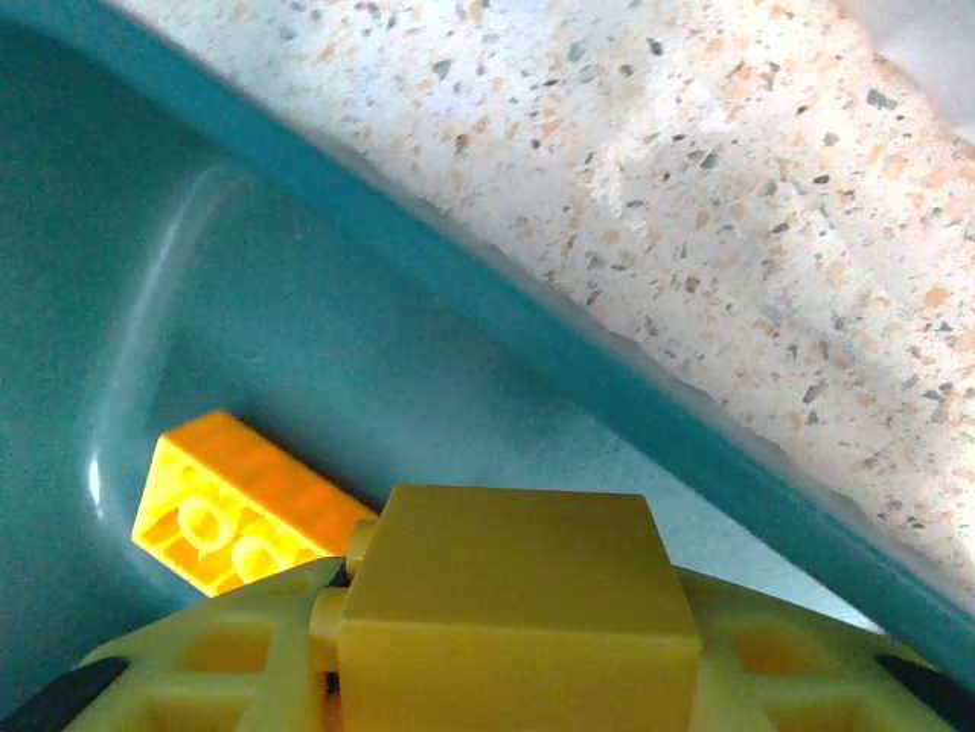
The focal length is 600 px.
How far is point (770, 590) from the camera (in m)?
0.12
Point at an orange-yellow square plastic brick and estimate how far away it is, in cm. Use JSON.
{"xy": [235, 511], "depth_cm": 13.0}
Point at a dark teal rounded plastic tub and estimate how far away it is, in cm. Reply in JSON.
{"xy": [198, 263], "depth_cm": 14.0}
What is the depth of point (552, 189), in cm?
11.6
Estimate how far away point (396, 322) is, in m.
0.13
